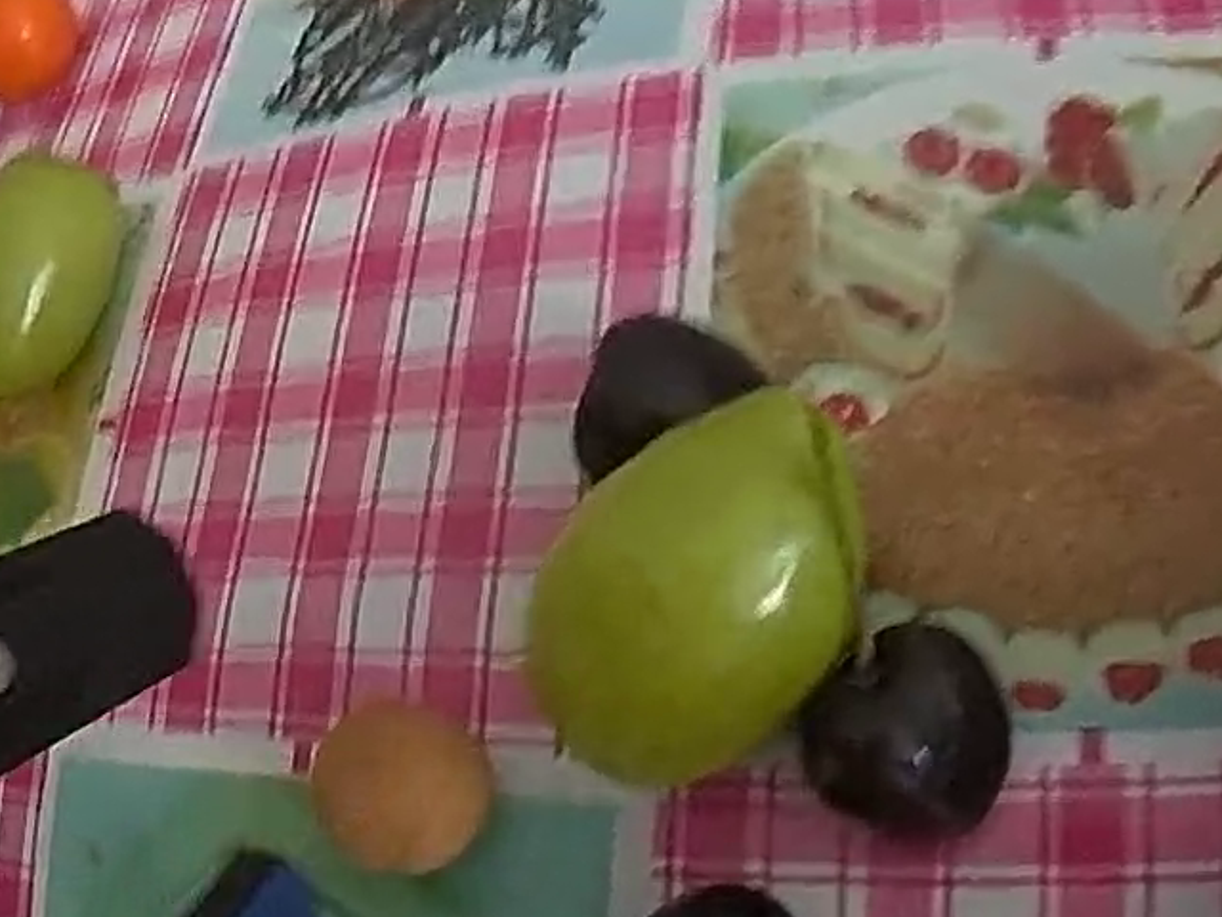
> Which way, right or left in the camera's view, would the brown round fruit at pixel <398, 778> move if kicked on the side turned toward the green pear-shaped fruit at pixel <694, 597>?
left
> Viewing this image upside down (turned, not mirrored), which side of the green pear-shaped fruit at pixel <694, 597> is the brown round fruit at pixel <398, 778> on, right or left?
right
